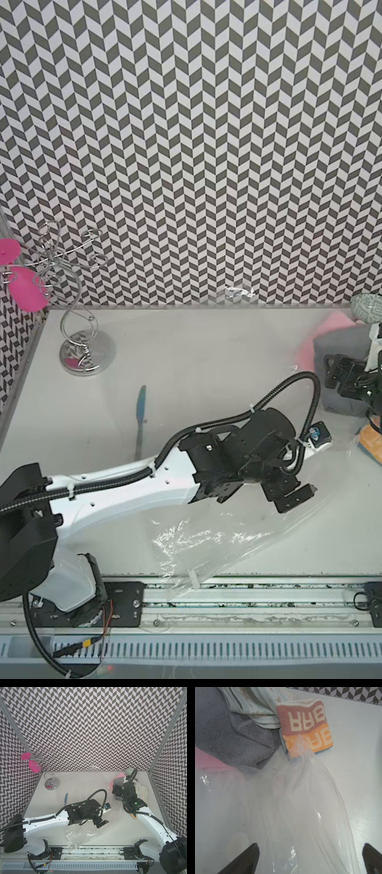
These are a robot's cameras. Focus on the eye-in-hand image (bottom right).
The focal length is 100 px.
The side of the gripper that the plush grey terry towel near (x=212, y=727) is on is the left.
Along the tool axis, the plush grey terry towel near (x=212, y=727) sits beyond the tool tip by 0.198 metres.
